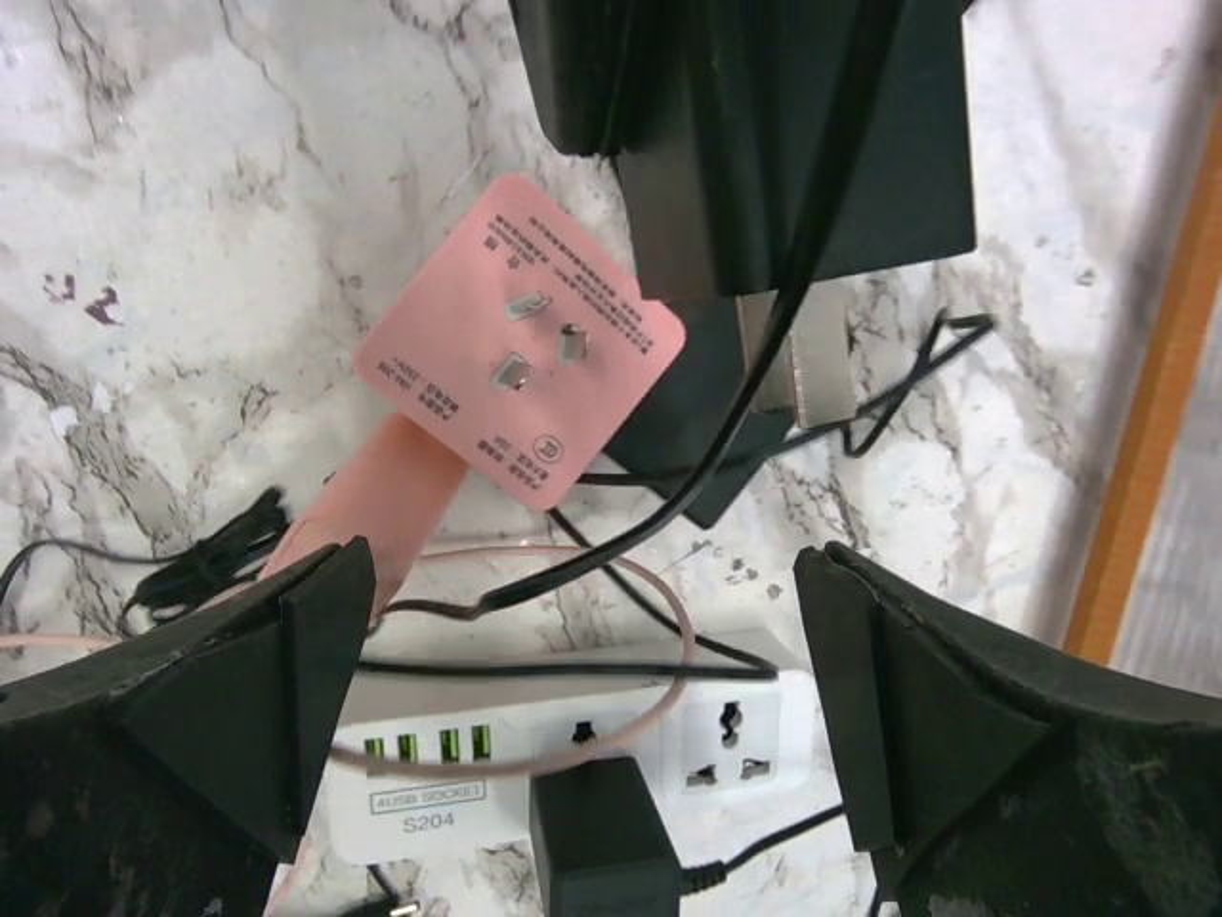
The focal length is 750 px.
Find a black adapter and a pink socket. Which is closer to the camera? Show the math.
Black adapter: pixel (604, 854), depth ≈ 19.6 cm
Pink socket: pixel (520, 348), depth ≈ 17.5 cm
Depths: 17.5 < 19.6
Closer: pink socket
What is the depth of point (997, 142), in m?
0.260
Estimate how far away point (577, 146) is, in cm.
8.5
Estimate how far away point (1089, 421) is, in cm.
29.4
